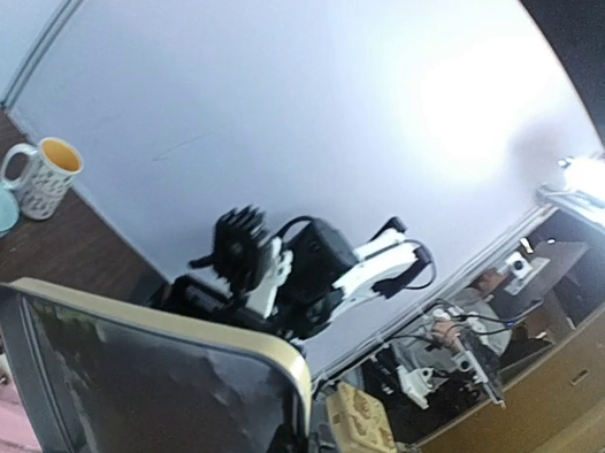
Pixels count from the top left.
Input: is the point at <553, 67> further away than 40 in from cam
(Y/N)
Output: N
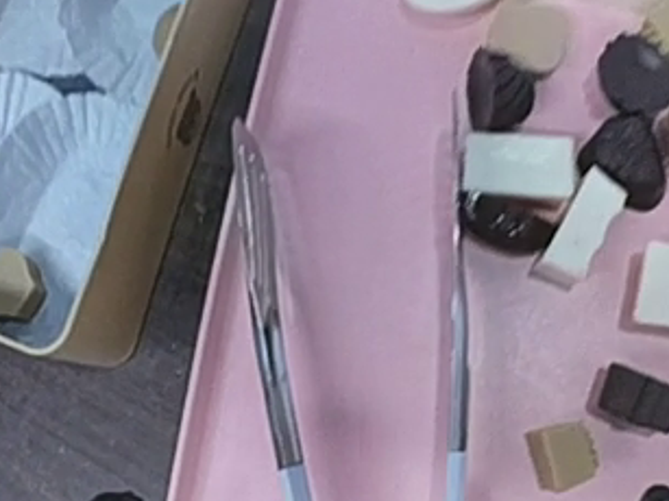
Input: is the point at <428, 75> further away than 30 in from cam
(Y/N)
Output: N
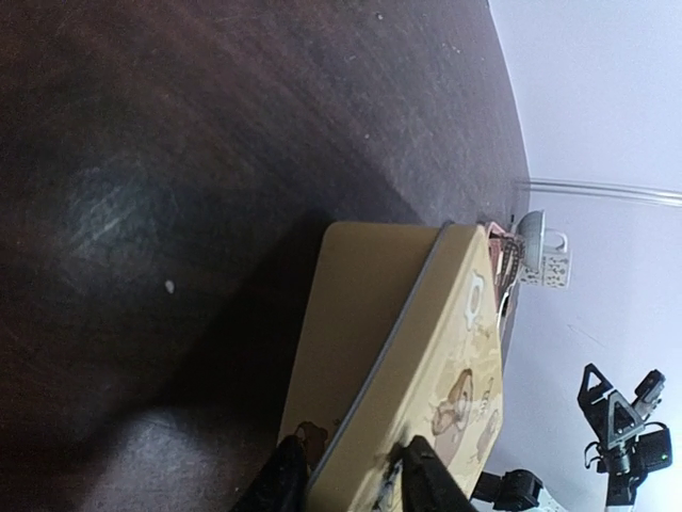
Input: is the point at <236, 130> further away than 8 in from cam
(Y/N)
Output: N
